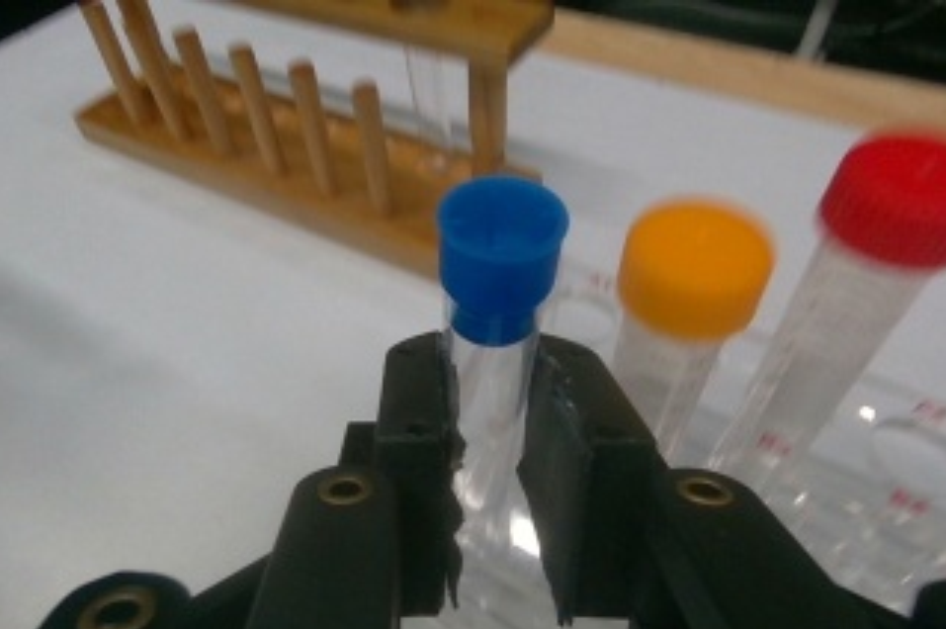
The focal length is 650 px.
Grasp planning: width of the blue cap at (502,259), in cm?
1.2 centimeters
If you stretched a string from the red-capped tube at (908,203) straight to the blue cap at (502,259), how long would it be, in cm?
6.5 centimeters
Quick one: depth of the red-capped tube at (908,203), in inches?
3.5 inches
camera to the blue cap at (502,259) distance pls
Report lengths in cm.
6.3 centimeters
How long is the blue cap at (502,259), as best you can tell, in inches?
0.7 inches
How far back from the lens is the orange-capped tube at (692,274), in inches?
3.5 inches
